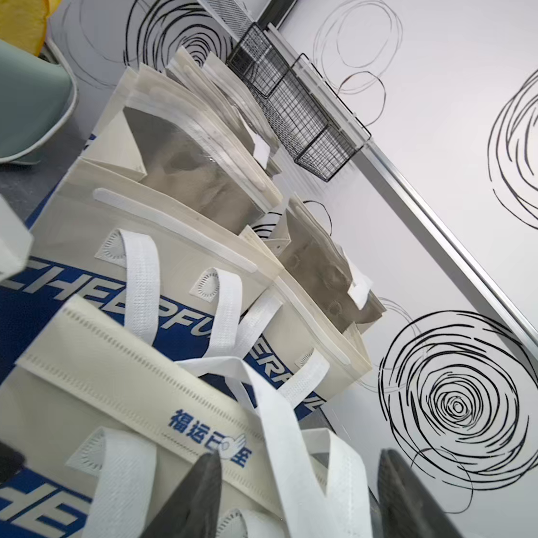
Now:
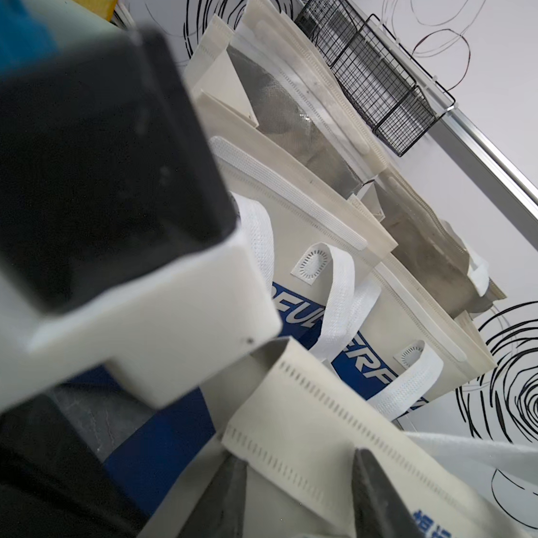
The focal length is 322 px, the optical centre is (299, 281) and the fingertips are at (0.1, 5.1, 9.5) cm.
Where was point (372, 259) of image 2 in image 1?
[264, 280]
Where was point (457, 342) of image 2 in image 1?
[341, 348]
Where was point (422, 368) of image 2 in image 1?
[309, 370]
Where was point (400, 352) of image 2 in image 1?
[299, 358]
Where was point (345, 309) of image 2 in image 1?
[234, 323]
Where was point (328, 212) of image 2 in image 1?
[218, 242]
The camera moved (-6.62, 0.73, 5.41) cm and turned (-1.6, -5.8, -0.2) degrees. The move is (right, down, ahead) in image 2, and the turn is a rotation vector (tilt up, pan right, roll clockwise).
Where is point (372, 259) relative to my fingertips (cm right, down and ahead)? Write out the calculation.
In image 1: (264, 280)
Lens distortion: small
With the camera's turn undone = (264, 280) rotated by (1.6, 5.8, 0.2) degrees = (297, 271)
Shift in x = 297 - 372 = -75 px
Pixels from centre = 297 - 299 = -2 px
Depth = (focal length · move right - pixels from centre · move ahead) / shift = (322 · (-6.62) - (-2) · 5.41) / (-75) = (-2131.64 - (-10.82)) / (-75) = -2120.82 / (-75) = 28.3 cm
Right of the camera = (x - centre x) · depth / focal length = (372 - 299) · 28.3 / 322 = 6.4 cm
Down from the camera = (y - centre y) · depth / focal length = (259 - 281) · 28.3 / 322 = -1.9 cm
From the fingertips = (right, down, depth) - fingertips = (6.4, -1.9, 28.3) - (0.1, 5.1, 9.5) = (6.3, -7.0, 18.8) cm
Between the fingers? no
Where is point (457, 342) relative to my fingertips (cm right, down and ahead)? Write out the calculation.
In image 1: (341, 348)
Lens distortion: small
With the camera's turn undone = (341, 348) rotated by (1.6, 5.8, 0.2) degrees = (374, 340)
Shift in x = 374 - 457 = -83 px
Pixels from centre = 374 - 299 = 75 px
Depth = (focal length · move right - pixels from centre · move ahead) / shift = (322 · (-6.62) - 75 · 5.41) / (-83) = (-2131.64 - 405.75) / (-83) = -2537.39 / (-83) = 30.6 cm
Right of the camera ≈ 15.0 cm
Down from the camera ≈ 5.4 cm
From the fingertips = (right, down, depth) - fingertips = (15.0, 5.4, 30.6) - (0.1, 5.1, 9.5) = (14.9, 0.3, 21.1) cm
Between the fingers? no
